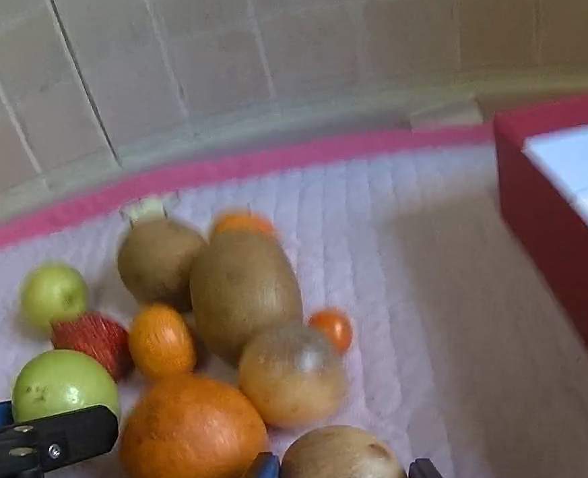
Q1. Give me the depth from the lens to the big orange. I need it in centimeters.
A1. The big orange sits about 16 cm away.

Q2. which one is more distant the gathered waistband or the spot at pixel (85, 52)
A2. No gathered waistband in view, so I can't say.

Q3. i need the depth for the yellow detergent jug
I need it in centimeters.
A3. No yellow detergent jug in view, so I can't say.

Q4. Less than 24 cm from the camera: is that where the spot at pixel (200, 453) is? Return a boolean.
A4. True

